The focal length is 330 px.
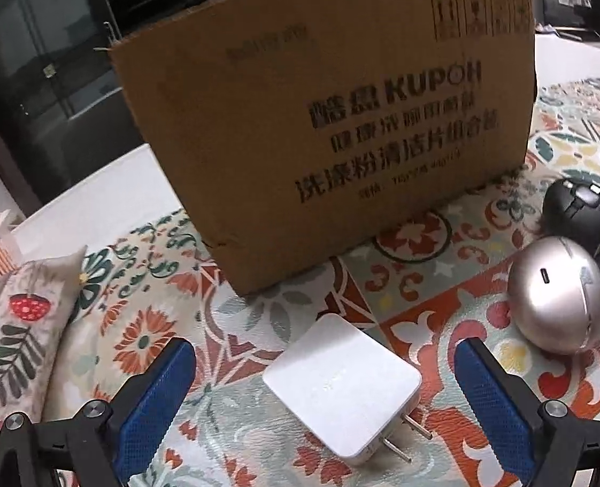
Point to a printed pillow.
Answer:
(8, 340)

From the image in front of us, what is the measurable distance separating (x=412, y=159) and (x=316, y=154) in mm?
56

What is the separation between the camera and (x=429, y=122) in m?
0.152

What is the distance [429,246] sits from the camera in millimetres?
179

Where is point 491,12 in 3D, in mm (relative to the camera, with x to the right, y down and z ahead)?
(96, -122, 118)

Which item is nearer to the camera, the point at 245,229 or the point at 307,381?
the point at 307,381

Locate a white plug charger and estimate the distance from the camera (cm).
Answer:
[347,388], 11.3 cm

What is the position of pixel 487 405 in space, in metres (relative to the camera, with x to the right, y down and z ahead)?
(0.053, 0.047, 0.075)

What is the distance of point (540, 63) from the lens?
0.377 m

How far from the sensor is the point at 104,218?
34.2 centimetres

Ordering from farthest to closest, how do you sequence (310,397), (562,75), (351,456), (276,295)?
(562,75), (276,295), (310,397), (351,456)

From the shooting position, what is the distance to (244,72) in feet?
0.365

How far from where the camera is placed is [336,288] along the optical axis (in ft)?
0.581

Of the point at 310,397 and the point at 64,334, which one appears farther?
the point at 64,334

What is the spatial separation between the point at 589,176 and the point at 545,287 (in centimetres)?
15.5

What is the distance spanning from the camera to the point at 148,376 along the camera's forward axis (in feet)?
0.279

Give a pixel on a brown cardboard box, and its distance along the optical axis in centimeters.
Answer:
[329,121], 13.5 centimeters

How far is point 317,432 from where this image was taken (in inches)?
4.07

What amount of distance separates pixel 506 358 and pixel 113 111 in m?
0.694
